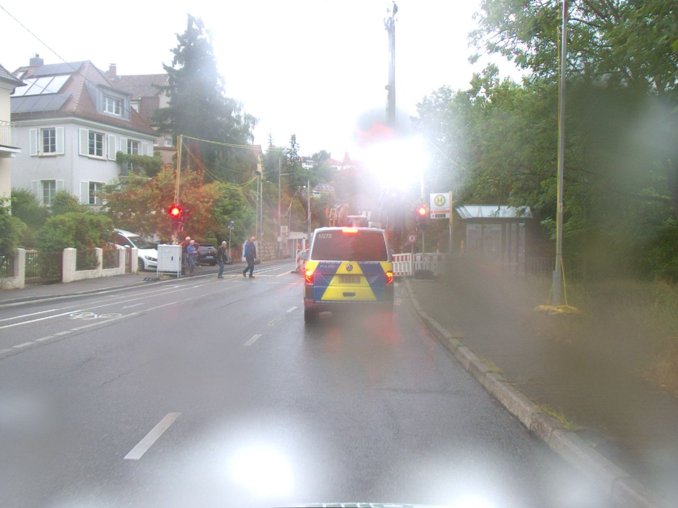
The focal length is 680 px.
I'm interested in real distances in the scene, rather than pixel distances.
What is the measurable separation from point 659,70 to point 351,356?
511 centimetres

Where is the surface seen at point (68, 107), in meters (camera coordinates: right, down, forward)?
(-16.41, -8.44, 41.03)

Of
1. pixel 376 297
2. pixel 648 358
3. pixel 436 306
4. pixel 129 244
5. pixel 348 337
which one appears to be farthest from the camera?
pixel 129 244

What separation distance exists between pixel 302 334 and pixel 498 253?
14197mm

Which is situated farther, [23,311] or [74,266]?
[74,266]

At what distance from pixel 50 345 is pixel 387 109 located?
57.8 m

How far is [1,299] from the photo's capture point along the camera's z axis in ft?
53.5

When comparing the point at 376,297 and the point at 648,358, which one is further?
the point at 376,297

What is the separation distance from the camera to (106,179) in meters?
43.7

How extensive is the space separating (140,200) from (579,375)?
3102 cm

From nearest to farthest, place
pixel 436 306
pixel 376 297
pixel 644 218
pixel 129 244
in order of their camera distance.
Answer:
pixel 376 297, pixel 436 306, pixel 644 218, pixel 129 244

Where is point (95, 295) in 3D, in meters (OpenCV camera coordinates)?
(-6.88, 1.11, 19.20)

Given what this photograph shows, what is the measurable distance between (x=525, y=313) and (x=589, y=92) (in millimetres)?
9262

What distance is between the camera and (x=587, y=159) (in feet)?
64.8

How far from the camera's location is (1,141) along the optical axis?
3034 cm

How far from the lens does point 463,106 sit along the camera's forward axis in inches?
1554

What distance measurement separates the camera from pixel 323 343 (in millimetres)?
10935

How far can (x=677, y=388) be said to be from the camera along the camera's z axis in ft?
21.7

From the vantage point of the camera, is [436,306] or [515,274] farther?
[515,274]

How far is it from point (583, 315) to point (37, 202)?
34.4m

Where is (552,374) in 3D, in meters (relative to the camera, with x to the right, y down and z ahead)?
(2.33, 1.25, 7.52)

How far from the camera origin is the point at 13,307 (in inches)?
587

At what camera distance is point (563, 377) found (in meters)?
7.46
